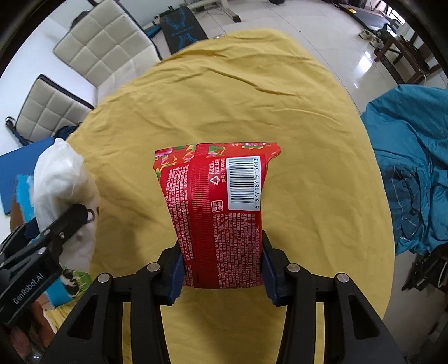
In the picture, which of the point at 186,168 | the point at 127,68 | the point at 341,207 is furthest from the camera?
the point at 127,68

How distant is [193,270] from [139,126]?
20.7cm

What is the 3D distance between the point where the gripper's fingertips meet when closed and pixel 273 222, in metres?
0.066

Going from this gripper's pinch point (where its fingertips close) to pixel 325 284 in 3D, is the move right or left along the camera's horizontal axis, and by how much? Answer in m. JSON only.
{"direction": "right", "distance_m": 0.048}

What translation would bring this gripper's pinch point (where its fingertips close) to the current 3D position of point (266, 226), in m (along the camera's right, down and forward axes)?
(0.043, 0.002, 0.043)

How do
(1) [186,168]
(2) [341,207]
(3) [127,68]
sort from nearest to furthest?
(1) [186,168], (2) [341,207], (3) [127,68]

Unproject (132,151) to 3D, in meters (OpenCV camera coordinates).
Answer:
(-0.131, -0.055, 0.208)

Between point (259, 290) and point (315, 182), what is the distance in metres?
0.137

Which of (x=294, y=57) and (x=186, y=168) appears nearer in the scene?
(x=186, y=168)

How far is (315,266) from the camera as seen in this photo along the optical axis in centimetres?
15.5

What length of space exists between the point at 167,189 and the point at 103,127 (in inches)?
10.04

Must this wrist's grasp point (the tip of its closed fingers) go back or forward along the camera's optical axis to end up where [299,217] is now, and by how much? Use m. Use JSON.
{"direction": "forward", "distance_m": 0.034}

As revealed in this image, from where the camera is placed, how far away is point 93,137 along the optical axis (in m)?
0.226

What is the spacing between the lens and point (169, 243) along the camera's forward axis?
7.68 inches

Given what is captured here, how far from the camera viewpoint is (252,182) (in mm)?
79

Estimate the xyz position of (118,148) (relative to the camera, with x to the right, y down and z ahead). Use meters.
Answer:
(-0.160, -0.064, 0.214)

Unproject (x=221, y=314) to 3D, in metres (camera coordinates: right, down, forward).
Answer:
(-0.005, 0.162, 0.177)

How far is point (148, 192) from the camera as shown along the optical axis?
202mm

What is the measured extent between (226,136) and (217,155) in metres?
0.101

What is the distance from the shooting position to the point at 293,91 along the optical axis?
0.165 m

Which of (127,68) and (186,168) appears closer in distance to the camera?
(186,168)

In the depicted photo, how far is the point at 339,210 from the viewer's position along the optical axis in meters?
0.151

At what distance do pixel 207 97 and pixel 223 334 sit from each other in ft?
1.055

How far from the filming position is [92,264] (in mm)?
221

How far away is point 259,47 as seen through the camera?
0.577ft
